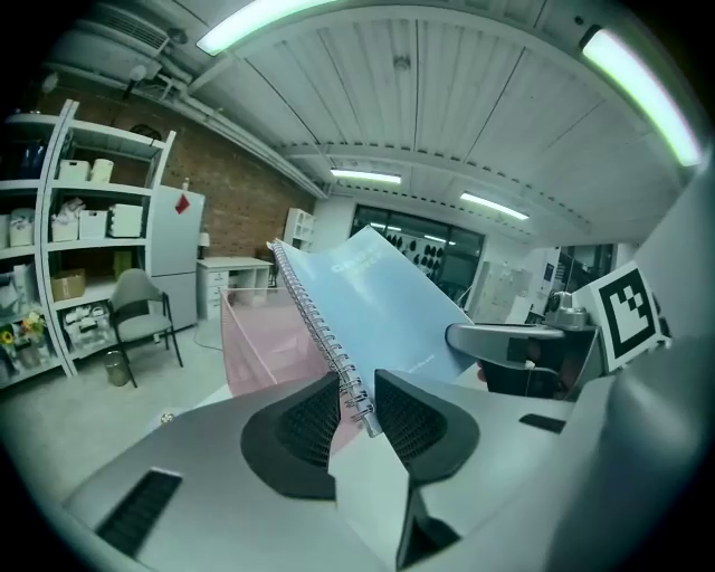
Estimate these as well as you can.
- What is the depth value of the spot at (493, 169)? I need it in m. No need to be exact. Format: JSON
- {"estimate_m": 1.70}
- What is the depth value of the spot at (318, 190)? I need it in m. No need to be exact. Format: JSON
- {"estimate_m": 3.75}
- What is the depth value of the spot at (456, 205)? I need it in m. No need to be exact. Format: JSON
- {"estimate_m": 3.38}
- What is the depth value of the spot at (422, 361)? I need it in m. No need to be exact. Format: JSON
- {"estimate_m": 0.15}
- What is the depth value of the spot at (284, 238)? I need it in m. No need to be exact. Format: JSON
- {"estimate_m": 3.63}
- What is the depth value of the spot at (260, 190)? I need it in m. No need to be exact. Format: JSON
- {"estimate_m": 2.64}
